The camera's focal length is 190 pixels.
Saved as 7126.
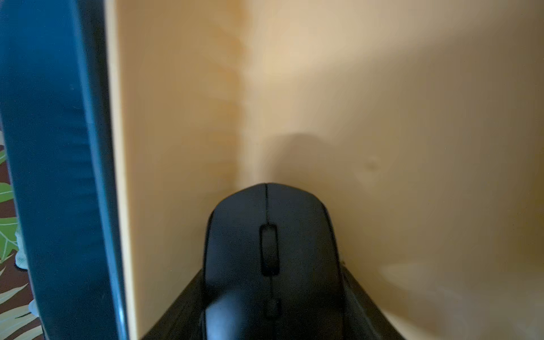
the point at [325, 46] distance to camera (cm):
8.8
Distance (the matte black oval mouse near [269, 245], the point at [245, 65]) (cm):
8.5
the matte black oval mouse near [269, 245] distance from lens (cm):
7.5
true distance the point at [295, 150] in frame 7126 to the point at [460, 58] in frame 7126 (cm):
6.9
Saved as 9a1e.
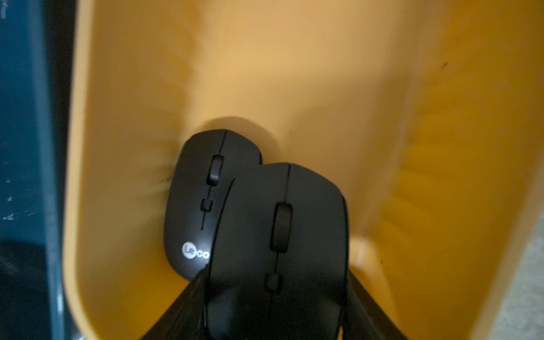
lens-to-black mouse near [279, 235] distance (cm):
7.6
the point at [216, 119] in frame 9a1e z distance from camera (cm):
12.9
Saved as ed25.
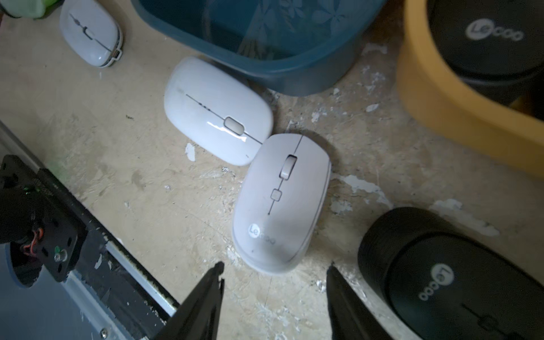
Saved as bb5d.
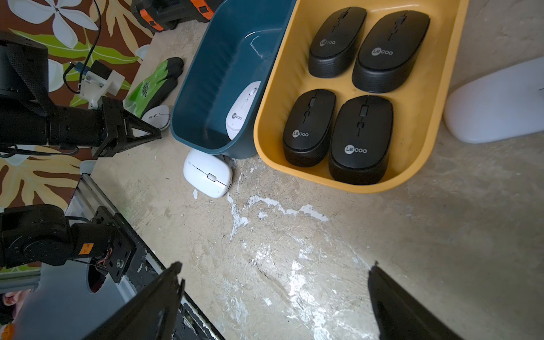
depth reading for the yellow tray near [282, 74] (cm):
23.5
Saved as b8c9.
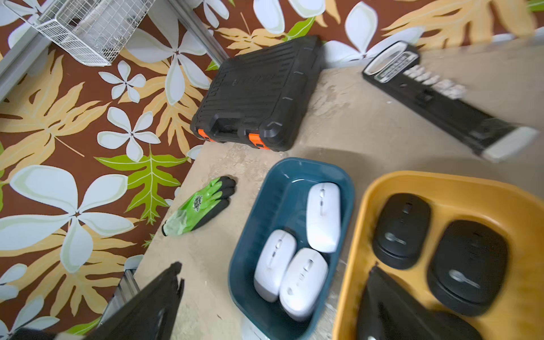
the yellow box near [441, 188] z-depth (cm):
23.9
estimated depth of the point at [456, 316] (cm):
20.9
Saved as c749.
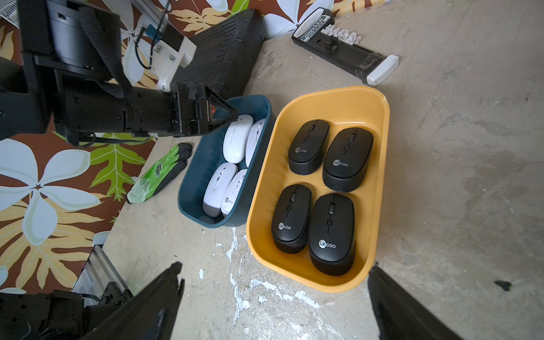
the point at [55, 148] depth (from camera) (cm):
52.4
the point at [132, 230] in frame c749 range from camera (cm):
54.9
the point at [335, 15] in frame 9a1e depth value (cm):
11.6
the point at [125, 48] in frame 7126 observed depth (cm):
6.6
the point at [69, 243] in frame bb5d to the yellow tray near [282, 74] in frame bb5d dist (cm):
45.8
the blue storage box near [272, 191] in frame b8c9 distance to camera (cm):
38.2
